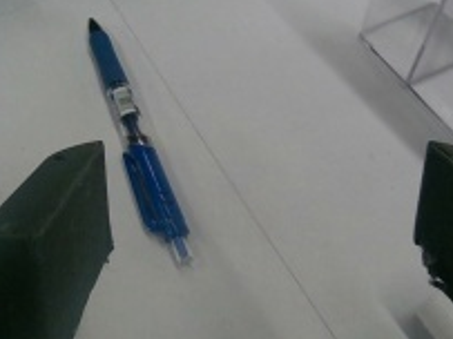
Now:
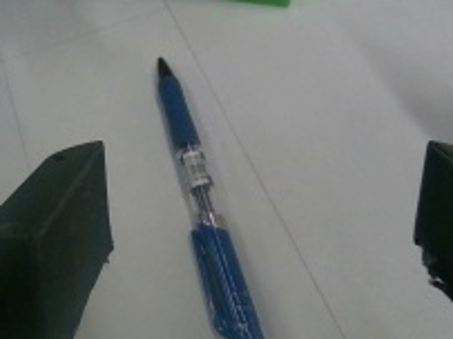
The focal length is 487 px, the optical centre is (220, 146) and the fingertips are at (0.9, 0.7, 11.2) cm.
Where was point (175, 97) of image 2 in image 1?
[104, 47]
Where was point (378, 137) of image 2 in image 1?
[286, 68]
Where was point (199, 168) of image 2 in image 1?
[127, 100]
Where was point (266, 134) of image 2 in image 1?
[188, 73]
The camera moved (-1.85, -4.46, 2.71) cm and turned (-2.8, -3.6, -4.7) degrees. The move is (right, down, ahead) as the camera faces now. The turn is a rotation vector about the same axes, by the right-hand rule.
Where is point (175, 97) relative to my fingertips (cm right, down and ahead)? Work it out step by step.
Same point in image 1: (104, 47)
Lens distortion: small
Corrected for the turn = (104, 47) rotated by (2.8, 3.6, 4.7) degrees = (144, 15)
Shift in y = 15 - 97 = -82 px
Pixels from centre = 15 - 146 = -131 px
Depth = (focal length · move down - pixels from centre · move ahead) / shift = (487 · (-4.46) - (-131) · 2.71) / (-82) = (-2172.02 - (-355.01)) / (-82) = -1817.01 / (-82) = 22.2 cm
Right of the camera = (x - centre x) · depth / focal length = (175 - 220) · 22.2 / 487 = -2.1 cm
Down from the camera = (y - centre y) · depth / focal length = (97 - 146) · 22.2 / 487 = -2.2 cm
Offset = (right, down, depth) - fingertips = (-2.1, -2.2, 22.2) - (0.9, 0.7, 11.2) = (-3.0, -2.9, 11.0) cm
Between the fingers? no
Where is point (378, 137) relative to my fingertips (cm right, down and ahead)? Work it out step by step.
Same point in image 1: (286, 68)
Lens distortion: small
Corrected for the turn = (286, 68) rotated by (2.8, 3.6, 4.7) degrees = (325, 49)
Shift in y = 49 - 137 = -88 px
Pixels from centre = 49 - 146 = -97 px
Depth = (focal length · move down - pixels from centre · move ahead) / shift = (487 · (-4.46) - (-97) · 2.71) / (-88) = (-2172.02 - (-262.87)) / (-88) = -1909.15 / (-88) = 21.7 cm
Right of the camera = (x - centre x) · depth / focal length = (378 - 220) · 21.7 / 487 = 7.0 cm
Down from the camera = (y - centre y) · depth / focal length = (137 - 146) · 21.7 / 487 = -0.4 cm
Offset = (right, down, depth) - fingertips = (7.0, -0.4, 21.7) - (0.9, 0.7, 11.2) = (6.1, -1.1, 10.5) cm
Between the fingers? no
